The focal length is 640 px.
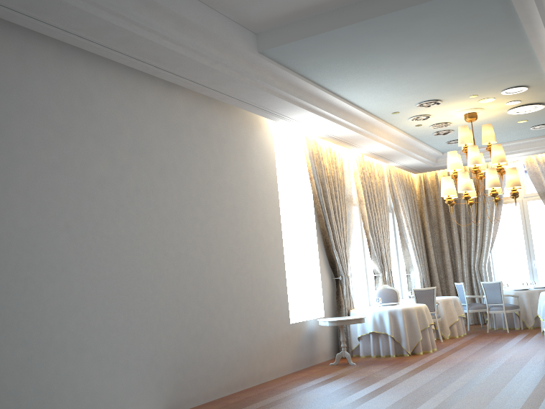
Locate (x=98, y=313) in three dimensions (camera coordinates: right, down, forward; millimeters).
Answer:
(-1837, 1147, 6648)

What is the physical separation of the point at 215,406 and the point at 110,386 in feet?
5.35

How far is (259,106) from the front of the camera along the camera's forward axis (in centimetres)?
949

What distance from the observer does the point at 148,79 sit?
7.95 metres

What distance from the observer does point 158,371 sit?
290 inches

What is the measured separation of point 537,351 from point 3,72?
913cm

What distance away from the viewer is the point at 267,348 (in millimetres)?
9678

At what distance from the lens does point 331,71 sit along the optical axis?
29.6 ft

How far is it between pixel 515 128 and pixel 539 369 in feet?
21.9

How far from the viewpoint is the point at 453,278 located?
663 inches

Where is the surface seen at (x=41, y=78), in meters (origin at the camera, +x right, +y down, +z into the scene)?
(-2.36, -1.28, 6.37)

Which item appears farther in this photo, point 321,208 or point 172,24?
point 321,208

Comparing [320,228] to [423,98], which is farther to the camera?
[320,228]

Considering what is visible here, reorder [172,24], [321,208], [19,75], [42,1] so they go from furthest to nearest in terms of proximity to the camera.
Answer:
[321,208]
[172,24]
[19,75]
[42,1]

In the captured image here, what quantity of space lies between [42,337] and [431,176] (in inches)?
529

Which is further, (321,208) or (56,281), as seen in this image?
(321,208)

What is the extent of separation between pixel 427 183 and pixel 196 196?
34.0 ft

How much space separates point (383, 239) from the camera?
1449 cm

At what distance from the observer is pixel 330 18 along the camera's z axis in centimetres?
755

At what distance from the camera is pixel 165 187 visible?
314 inches

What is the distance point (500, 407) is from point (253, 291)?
12.9ft

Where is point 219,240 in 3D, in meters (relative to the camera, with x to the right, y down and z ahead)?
(-0.75, 0.50, 8.90)

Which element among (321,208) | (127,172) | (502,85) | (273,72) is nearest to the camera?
(127,172)
